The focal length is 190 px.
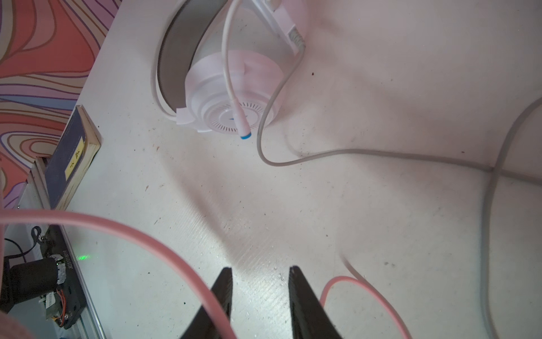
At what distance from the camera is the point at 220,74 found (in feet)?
0.482

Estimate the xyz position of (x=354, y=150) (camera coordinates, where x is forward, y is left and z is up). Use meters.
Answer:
(0.190, -0.094, 0.016)

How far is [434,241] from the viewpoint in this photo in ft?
0.522

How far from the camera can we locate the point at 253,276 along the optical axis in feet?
0.732

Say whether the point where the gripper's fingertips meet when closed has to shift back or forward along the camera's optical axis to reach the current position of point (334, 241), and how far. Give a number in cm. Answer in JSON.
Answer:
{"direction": "forward", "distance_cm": 9.7}

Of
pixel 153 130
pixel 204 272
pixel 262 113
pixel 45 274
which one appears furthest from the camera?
pixel 45 274

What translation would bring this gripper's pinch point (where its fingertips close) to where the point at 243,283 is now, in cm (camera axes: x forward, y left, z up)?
(13.4, 1.9, -7.8)

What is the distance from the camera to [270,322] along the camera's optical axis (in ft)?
0.689

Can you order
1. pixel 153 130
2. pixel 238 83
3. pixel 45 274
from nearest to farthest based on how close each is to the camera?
pixel 238 83 < pixel 153 130 < pixel 45 274

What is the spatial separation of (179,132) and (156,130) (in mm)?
55

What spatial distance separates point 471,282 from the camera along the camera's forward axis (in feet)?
0.486

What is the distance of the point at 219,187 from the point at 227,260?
8.8 cm

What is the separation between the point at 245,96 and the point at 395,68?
5.91 inches

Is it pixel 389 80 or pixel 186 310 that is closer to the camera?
pixel 389 80

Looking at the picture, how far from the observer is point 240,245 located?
23.4 centimetres

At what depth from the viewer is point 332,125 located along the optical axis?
202 millimetres

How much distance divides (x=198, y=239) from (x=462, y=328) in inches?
10.63

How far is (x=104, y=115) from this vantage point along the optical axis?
1.279ft

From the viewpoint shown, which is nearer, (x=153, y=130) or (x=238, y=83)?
(x=238, y=83)

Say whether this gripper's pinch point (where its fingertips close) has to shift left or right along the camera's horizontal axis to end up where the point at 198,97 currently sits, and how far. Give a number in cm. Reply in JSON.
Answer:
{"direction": "left", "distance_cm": 5.1}

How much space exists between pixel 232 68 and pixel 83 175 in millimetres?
443

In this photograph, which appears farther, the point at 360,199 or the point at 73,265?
the point at 73,265

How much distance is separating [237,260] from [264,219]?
0.195 feet

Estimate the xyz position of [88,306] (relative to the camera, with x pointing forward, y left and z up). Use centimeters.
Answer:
(35.5, 32.1, -24.3)

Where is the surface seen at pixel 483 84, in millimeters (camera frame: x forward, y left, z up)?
(156, -184, 65)

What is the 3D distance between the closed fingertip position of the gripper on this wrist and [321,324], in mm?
40

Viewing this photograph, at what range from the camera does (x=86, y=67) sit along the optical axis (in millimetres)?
476
